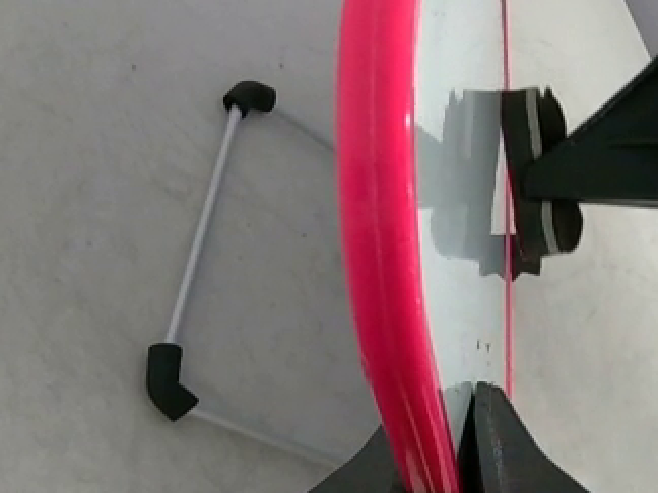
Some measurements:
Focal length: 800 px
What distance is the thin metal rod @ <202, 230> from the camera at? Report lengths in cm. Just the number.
31.3
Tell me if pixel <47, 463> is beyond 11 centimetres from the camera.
Yes
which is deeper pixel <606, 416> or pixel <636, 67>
pixel <636, 67>
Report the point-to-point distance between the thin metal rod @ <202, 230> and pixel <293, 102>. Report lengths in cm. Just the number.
9.9
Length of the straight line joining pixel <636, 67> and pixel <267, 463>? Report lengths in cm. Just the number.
59.4
